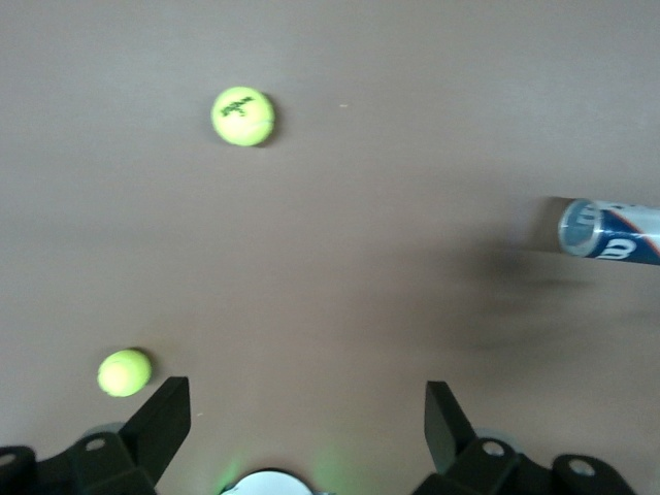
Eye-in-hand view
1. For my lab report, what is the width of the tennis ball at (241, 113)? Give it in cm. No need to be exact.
About 7 centimeters
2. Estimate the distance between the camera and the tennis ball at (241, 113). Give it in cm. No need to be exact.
About 46 centimeters
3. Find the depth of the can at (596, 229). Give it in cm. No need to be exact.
About 45 centimeters
